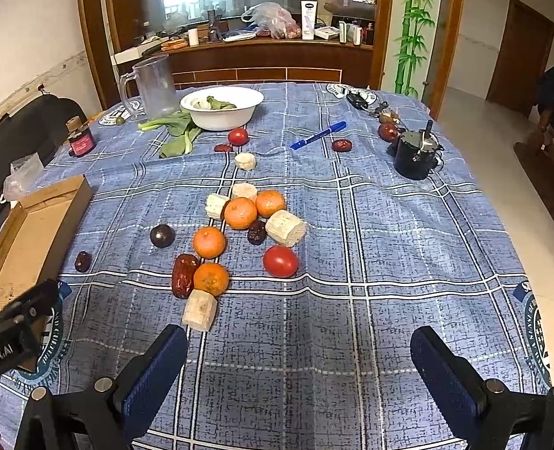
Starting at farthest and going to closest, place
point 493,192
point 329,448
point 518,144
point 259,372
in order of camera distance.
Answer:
point 518,144 → point 493,192 → point 259,372 → point 329,448

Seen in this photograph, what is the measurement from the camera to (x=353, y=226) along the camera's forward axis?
0.297 meters

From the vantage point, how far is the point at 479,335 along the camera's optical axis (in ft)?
0.593

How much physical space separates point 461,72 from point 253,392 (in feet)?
15.487

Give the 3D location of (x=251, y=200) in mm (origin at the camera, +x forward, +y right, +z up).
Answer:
(298, -28, 27)

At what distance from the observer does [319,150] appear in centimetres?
41.1

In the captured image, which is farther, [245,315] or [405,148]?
[405,148]

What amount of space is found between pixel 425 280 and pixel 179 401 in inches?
10.08

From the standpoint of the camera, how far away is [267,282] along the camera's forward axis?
9.94 inches

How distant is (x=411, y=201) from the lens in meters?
0.321

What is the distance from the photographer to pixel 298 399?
0.570 ft

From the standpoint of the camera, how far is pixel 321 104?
1.734 ft

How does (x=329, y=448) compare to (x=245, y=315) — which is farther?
(x=245, y=315)

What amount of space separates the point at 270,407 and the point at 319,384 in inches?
1.66

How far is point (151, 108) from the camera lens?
499mm

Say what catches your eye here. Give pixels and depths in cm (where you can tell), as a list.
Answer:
- wrinkled red date (184, 281): 23.5 cm
- white bowl (221, 108)
- blue checked tablecloth (391, 253): 26.6 cm

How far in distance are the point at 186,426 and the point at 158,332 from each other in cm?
9.1

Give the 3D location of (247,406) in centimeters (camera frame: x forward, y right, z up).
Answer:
(17.2, -2.5, -13.8)
